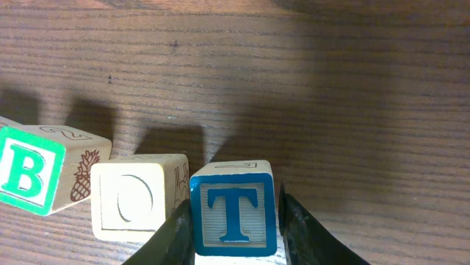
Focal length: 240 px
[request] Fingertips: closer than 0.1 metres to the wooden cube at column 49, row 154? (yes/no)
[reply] yes
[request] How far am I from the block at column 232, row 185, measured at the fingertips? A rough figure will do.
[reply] about 2 centimetres
